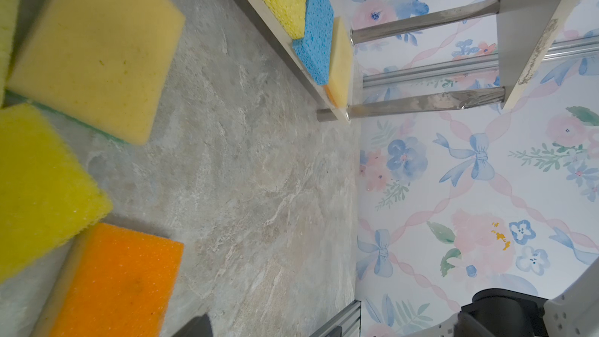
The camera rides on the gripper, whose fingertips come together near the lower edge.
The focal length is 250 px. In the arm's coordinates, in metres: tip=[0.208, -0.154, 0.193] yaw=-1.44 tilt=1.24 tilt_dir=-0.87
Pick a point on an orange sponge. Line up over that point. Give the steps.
Orange sponge: at (105, 304)
Spot straight below the gripper: (78, 283)
Offset right in the image ≈ 0.014 m
Offset up in the image ≈ -0.017 m
Image right, in the arm's axes = (cos(yaw), sin(yaw)) = (cos(-1.44), sin(-1.44)) = (0.130, -0.991)
Image up, in the arm's axes = (-sin(yaw), cos(yaw)) = (0.991, 0.130)
Move = offset right * image right + offset up * image up = 0.014 * (0.130, -0.991) + (-0.017) * (0.991, 0.130) = (-0.015, -0.016) m
Goal = tip + move = (0.208, -0.154) + (-0.015, -0.016) = (0.193, -0.170) m
Length of the move = sqrt((-0.015)^2 + (-0.016)^2) = 0.022 m
Lined up already (within 0.02 m)? 0.022 >= 0.02, so no
